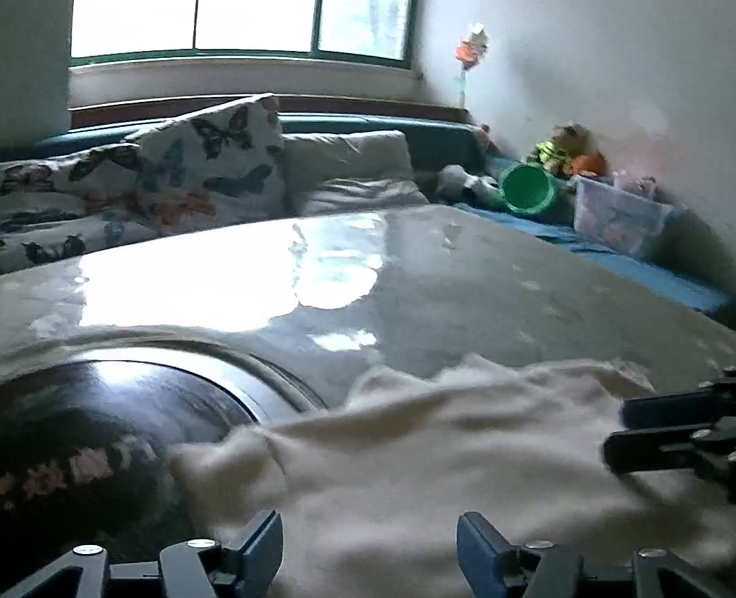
the glossy grey table located at (x=438, y=268) depth from viewpoint ... 53 centimeters
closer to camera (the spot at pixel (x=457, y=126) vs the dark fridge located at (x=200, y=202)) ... No dark fridge in this image
camera range to the spot at pixel (x=6, y=106) ... 148 centimeters
pixel of the round dark inset ... (x=40, y=464)
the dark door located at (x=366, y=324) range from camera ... Dark door not found
the spot at pixel (x=74, y=294) distance from the spot at pixel (x=536, y=15) ... 262 centimeters
